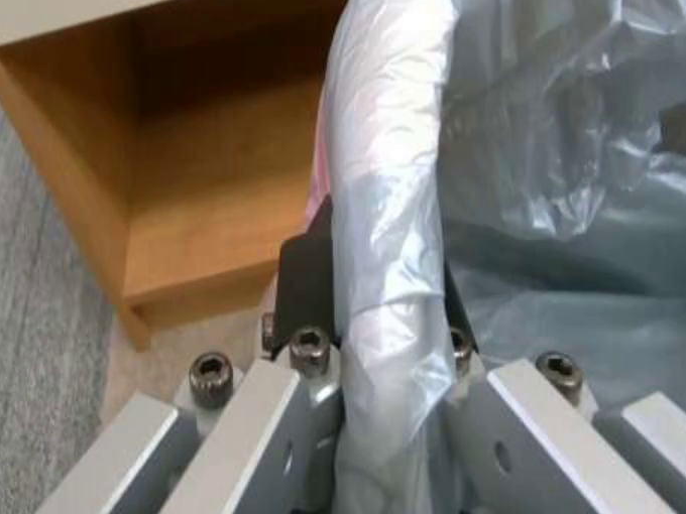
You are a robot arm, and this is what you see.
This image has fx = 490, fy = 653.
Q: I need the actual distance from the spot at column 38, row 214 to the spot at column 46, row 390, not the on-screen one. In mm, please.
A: It's about 202 millimetres.
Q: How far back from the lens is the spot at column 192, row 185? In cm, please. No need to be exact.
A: Maybe 49 centimetres.
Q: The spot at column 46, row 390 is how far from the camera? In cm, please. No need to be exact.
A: Around 48 centimetres.
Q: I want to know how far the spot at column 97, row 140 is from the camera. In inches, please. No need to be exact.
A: Around 16 inches.
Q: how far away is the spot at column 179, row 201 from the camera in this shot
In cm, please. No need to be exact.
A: Around 49 centimetres.
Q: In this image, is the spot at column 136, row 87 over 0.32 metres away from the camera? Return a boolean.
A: true
